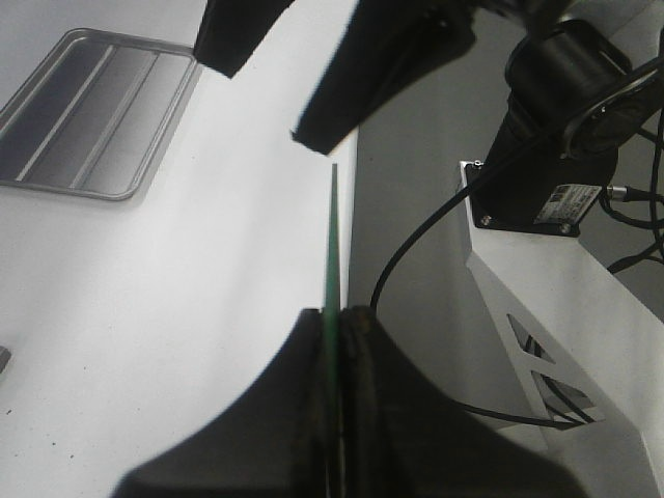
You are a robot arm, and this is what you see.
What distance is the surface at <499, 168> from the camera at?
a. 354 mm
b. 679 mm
a. 354 mm

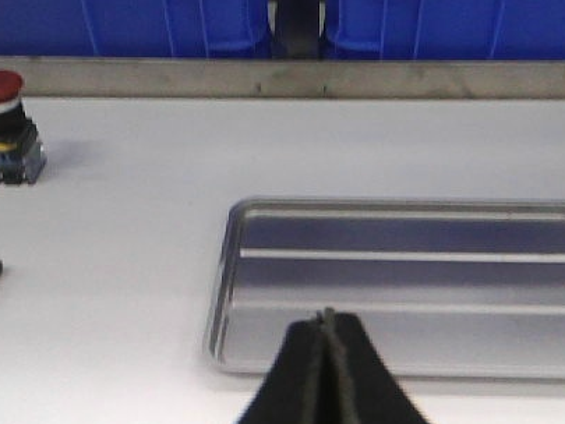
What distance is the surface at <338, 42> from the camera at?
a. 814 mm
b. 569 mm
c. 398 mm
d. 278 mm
b. 569 mm

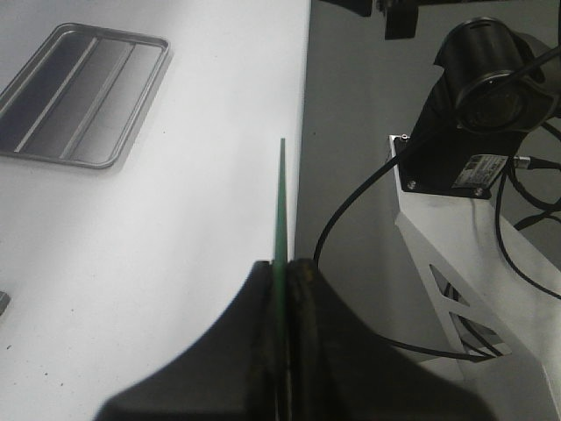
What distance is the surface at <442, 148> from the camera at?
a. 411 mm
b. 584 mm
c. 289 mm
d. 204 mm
a. 411 mm

